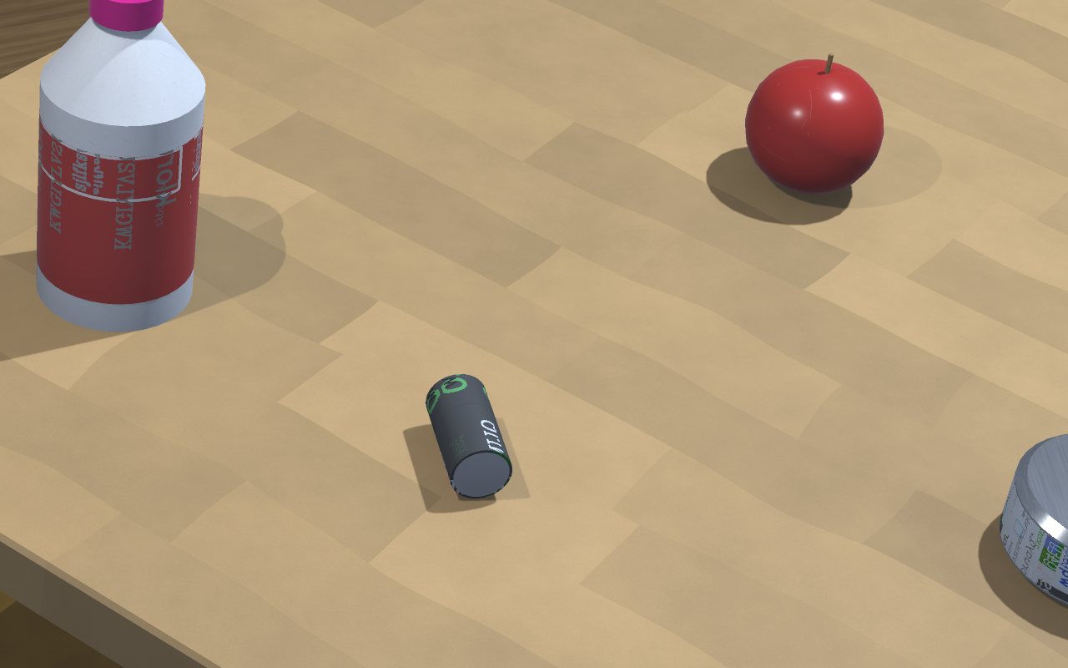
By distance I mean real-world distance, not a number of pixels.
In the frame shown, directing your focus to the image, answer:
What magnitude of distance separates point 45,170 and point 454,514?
0.226 m

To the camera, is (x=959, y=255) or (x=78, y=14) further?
(x=78, y=14)

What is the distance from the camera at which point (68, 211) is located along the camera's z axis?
1047 millimetres

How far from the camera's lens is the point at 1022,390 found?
1135 millimetres

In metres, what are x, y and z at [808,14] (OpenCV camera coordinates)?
(0.153, -0.177, 1.390)

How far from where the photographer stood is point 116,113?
1017 mm

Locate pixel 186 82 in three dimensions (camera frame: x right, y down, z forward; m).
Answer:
(-0.144, -0.104, 1.034)

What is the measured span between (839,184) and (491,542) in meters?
0.314

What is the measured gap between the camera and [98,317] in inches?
42.33

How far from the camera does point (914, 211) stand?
1242 mm

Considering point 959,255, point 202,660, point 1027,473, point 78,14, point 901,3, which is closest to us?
point 202,660

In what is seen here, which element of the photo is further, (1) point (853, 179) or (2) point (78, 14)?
(2) point (78, 14)

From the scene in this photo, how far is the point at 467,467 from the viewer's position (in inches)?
39.84

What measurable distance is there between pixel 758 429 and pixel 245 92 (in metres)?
0.332

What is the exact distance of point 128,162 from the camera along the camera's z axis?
1.028m

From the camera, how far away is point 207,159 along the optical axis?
47.05 inches

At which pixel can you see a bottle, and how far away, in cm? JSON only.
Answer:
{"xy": [118, 171], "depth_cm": 103.0}

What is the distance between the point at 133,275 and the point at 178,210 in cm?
3.4
